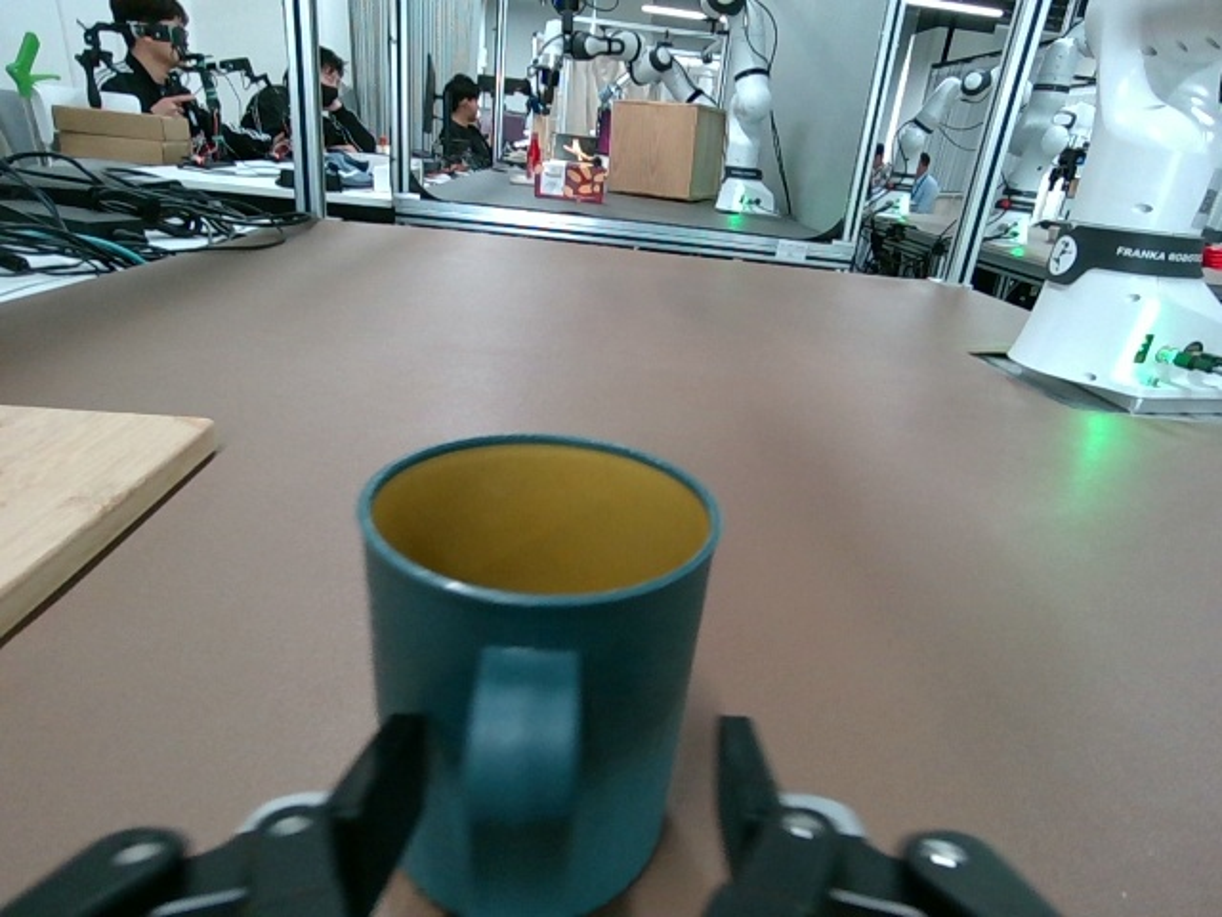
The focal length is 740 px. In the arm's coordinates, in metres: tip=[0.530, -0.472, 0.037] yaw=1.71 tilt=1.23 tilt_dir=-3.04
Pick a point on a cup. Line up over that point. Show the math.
Cup: pixel (537, 564)
Going straight down, the gripper lands at: (559, 888)
Gap right in the image: about -0.012 m
Gap up in the image: about 0.049 m
Image right, in the arm's axes = (cos(yaw), sin(yaw)) = (cos(1.71), sin(1.71)) = (-0.139, 0.990)
Image up, in the arm's axes = (-sin(yaw), cos(yaw)) = (-0.990, -0.139)
Move = gap right * image right + gap up * image up = -0.012 * (-0.139, 0.990) + 0.049 * (-0.990, -0.139) = (-0.047, -0.019) m
Goal = tip + move = (0.530, -0.472) + (-0.047, -0.019) = (0.483, -0.491) m
Distance to move = sqrt((-0.047)^2 + (-0.019)^2) = 0.051 m
Lined up before the move (within 0.02 m)? 0.051 >= 0.02, so no
